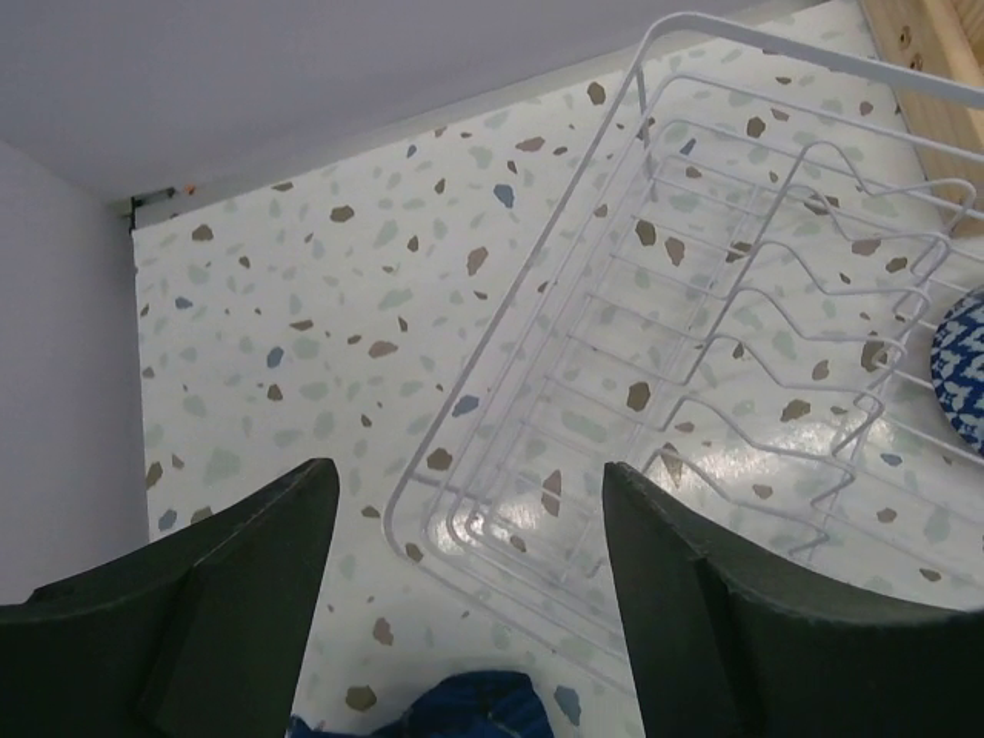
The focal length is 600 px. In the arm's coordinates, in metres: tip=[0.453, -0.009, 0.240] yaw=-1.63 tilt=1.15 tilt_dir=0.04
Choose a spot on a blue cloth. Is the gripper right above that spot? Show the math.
Blue cloth: pixel (480, 703)
Where the gripper would land: (563, 524)
Gap right in the picture ≈ -0.042 m
Gap up in the picture ≈ -0.092 m
Picture right, in the arm's axes = (cos(yaw), sin(yaw)) = (cos(-1.63), sin(-1.63)) = (-0.059, -0.998)
Picture up, in the arm's axes = (-sin(yaw), cos(yaw)) = (0.998, -0.059)
Move = gap right * picture right + gap up * picture up = -0.042 * (-0.059, -0.998) + (-0.092) * (0.998, -0.059) = (-0.089, 0.047) m
New position = tip + move = (0.453, -0.009) + (-0.089, 0.047) = (0.364, 0.038) m
Distance to move = sqrt((-0.089)^2 + 0.047^2) = 0.101 m
Lined up (within 0.02 m)? 0.101 >= 0.02, so no
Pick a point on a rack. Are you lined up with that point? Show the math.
Rack: pixel (723, 308)
Where the gripper would land: (563, 524)
Gap right in the picture ≈ 0.103 m
Gap up in the picture ≈ 0.130 m
Picture right, in the arm's axes = (cos(yaw), sin(yaw)) = (cos(-1.63), sin(-1.63)) = (-0.059, -0.998)
Picture up, in the arm's axes = (-sin(yaw), cos(yaw)) = (0.998, -0.059)
Move = gap right * picture right + gap up * picture up = 0.103 * (-0.059, -0.998) + 0.130 * (0.998, -0.059) = (0.124, -0.110) m
New position = tip + move = (0.453, -0.009) + (0.124, -0.110) = (0.577, -0.119) m
Distance to move = sqrt(0.124^2 + (-0.110)^2) = 0.166 m
Lined up (within 0.02 m)? 0.166 >= 0.02, so no
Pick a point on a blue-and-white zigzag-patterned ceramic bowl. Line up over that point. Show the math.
Blue-and-white zigzag-patterned ceramic bowl: pixel (958, 342)
Where the gripper would land: (563, 524)
Gap right in the picture ≈ 0.212 m
Gap up in the picture ≈ 0.088 m
Picture right, in the arm's axes = (cos(yaw), sin(yaw)) = (cos(-1.63), sin(-1.63)) = (-0.059, -0.998)
Picture up, in the arm's axes = (-sin(yaw), cos(yaw)) = (0.998, -0.059)
Move = gap right * picture right + gap up * picture up = 0.212 * (-0.059, -0.998) + 0.088 * (0.998, -0.059) = (0.075, -0.217) m
New position = tip + move = (0.453, -0.009) + (0.075, -0.217) = (0.528, -0.226) m
Distance to move = sqrt(0.075^2 + (-0.217)^2) = 0.230 m
Lined up already (within 0.02 m)? 0.230 >= 0.02, so no
